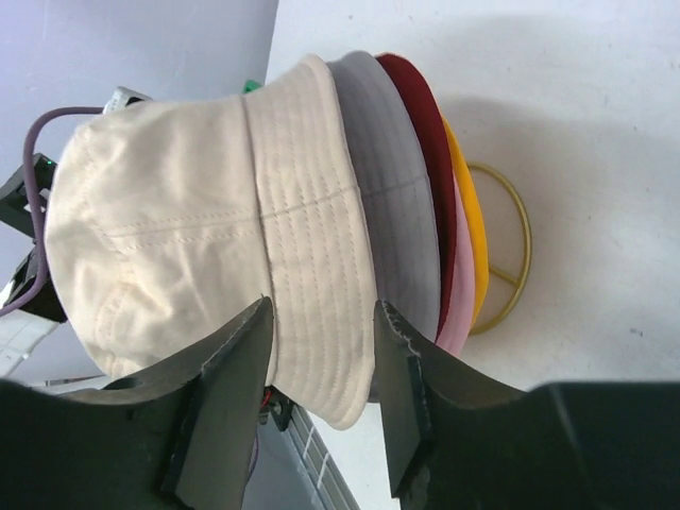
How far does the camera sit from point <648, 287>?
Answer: ~22.9 centimeters.
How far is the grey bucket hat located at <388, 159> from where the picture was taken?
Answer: ~20.0 centimeters.
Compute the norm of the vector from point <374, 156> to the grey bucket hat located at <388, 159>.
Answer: ~0.7 centimeters.
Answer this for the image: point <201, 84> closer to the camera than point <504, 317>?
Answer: No.
